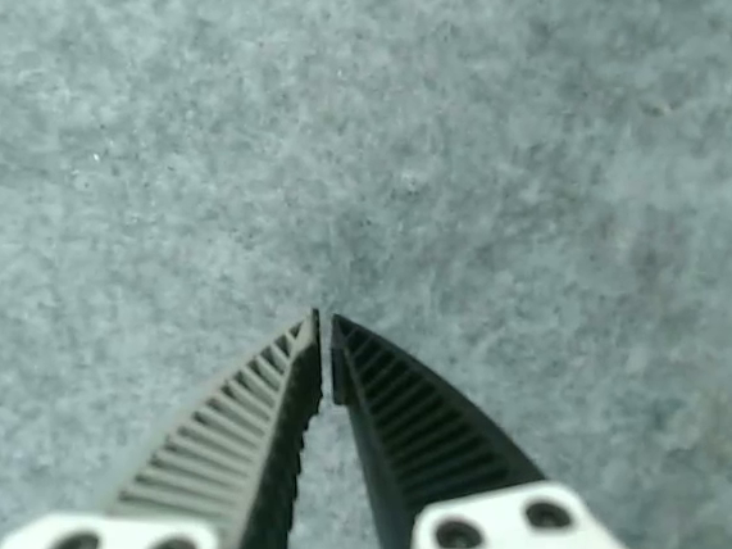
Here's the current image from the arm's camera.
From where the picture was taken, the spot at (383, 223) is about 14 centimetres away.
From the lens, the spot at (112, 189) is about 14 centimetres away.
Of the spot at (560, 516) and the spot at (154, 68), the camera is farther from the spot at (154, 68).
